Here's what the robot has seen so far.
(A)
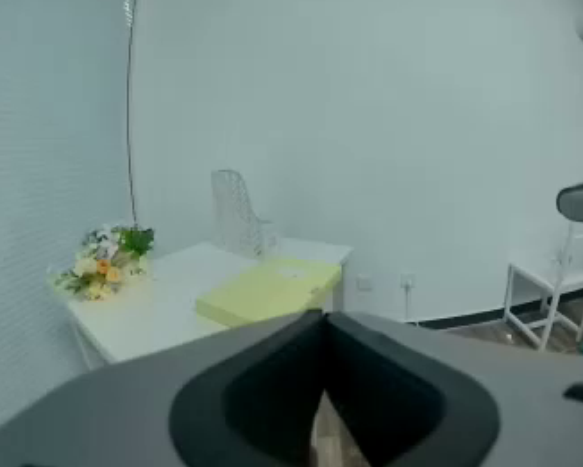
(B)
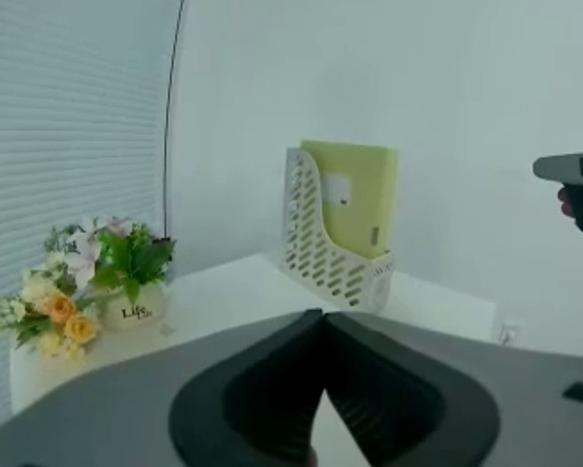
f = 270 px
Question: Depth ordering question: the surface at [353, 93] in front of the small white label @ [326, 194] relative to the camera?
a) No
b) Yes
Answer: a

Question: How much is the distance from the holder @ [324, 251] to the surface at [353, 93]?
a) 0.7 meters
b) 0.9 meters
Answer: a

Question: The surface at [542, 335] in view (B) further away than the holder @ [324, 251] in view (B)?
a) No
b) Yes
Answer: b

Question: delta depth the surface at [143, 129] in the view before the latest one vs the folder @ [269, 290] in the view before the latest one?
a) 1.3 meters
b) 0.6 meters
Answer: b

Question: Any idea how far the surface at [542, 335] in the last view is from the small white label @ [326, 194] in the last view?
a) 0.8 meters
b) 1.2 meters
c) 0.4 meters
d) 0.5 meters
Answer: b

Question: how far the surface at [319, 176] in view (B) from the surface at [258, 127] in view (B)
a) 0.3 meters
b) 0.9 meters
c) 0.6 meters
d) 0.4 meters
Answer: c

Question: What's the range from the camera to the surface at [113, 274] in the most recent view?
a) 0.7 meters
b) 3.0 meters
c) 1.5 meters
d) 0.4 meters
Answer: d

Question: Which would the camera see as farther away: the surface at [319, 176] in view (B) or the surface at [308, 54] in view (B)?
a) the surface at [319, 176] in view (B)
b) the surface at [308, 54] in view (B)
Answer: b

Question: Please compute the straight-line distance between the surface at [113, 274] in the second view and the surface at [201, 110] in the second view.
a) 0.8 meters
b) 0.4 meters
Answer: a

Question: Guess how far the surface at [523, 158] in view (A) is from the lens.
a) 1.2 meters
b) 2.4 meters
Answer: a

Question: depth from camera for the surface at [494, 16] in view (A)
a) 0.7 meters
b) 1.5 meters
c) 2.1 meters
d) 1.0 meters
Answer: d

